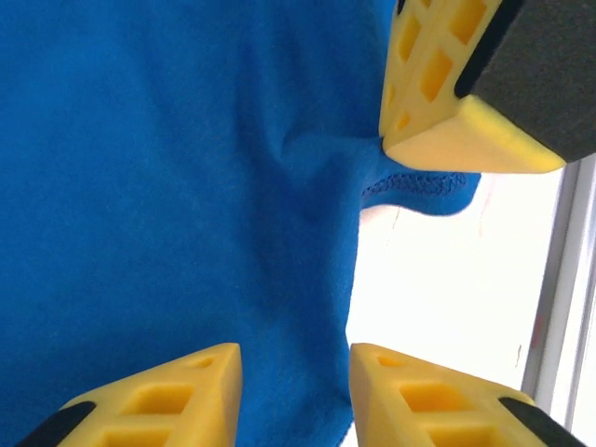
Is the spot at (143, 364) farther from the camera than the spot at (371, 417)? Yes.
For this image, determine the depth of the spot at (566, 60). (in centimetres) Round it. 6 cm.
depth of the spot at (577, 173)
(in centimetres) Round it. 21 cm.
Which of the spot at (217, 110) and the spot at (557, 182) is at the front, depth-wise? The spot at (217, 110).
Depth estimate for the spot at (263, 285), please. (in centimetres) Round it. 13 cm.
